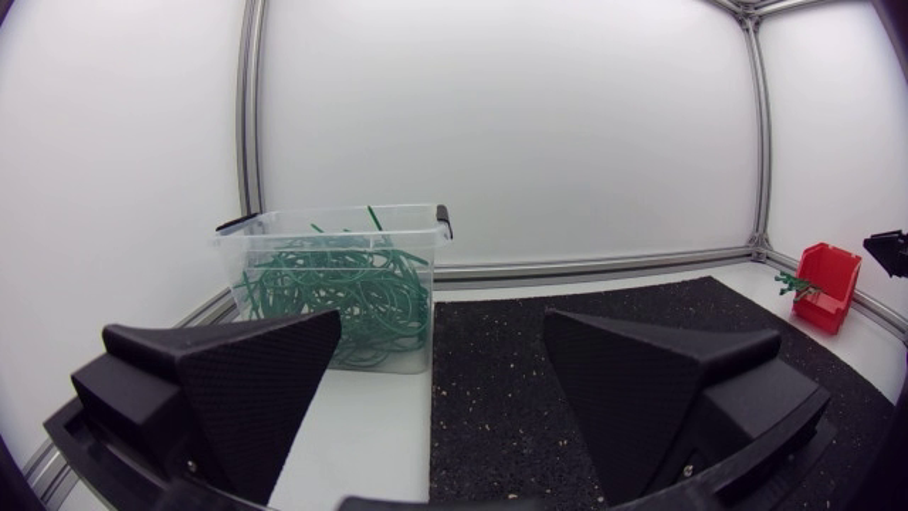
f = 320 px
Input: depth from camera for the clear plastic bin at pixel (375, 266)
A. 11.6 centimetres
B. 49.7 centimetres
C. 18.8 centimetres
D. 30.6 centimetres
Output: D
